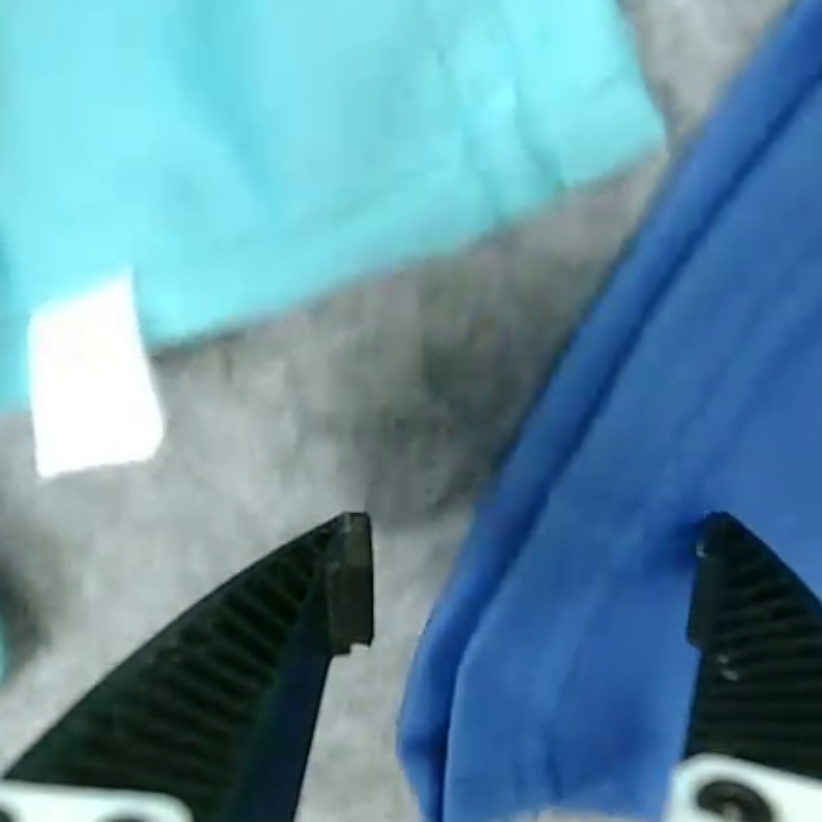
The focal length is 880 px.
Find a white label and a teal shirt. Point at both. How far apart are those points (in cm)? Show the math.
White label: at (93, 389), depth ≈ 9.8 cm
Teal shirt: at (196, 97), depth ≈ 9.2 cm
Gap across the image ≈ 3.3 cm
Depth gap = 9.8 - 9.2 = 0.6 cm
Distance = sqrt(gap across the image^2 + depth gap^2) = sqrt(3.3^2 + 0.6^2) = 3.4 cm
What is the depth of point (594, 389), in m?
0.110
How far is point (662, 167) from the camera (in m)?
0.098
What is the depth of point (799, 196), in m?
0.096
